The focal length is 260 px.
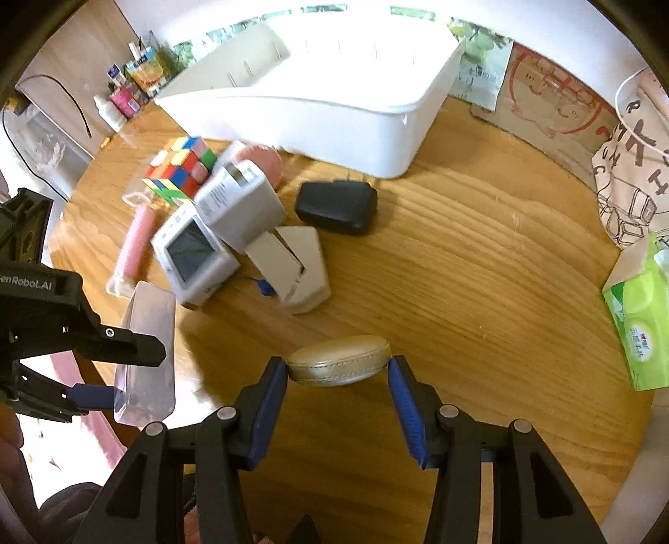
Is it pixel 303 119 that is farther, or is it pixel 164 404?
pixel 303 119

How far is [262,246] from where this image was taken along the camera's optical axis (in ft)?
0.56

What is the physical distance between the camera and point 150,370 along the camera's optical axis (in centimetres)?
12.1

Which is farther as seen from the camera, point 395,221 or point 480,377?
point 395,221

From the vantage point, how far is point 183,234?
18.1 cm

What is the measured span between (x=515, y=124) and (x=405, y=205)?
210 millimetres

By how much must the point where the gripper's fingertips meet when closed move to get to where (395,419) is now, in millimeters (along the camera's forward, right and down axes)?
(25, 36, 45)

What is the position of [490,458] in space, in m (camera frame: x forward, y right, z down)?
(0.061, 0.049, 0.053)

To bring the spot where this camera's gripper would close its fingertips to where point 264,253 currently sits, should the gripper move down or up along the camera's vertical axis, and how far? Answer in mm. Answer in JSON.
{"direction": "up", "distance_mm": 65}

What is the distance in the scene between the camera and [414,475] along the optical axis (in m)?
0.14

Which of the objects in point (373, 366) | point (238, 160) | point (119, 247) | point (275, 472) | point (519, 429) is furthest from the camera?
point (119, 247)

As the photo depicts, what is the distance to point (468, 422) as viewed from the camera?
0.07 m

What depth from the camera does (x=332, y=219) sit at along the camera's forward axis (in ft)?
0.57

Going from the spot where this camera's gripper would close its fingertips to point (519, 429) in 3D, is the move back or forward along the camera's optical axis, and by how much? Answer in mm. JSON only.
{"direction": "back", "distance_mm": 69}

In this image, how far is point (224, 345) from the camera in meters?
0.18

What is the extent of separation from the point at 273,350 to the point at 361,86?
0.31 meters

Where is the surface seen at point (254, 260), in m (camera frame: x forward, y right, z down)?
(0.171, -0.058, -0.024)

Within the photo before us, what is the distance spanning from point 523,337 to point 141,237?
14.27 inches

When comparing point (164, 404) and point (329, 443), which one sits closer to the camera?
point (164, 404)

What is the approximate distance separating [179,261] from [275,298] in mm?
86

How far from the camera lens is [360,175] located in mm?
202

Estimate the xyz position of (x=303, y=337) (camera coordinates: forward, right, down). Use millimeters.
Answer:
(174, -24, 29)

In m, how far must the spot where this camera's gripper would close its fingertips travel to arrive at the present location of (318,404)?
0.05

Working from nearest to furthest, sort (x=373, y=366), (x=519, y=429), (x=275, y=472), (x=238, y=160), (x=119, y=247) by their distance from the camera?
(x=519, y=429) → (x=373, y=366) → (x=275, y=472) → (x=238, y=160) → (x=119, y=247)

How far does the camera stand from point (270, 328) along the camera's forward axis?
0.585 ft

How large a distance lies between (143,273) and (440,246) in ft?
0.91

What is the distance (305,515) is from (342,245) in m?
0.21
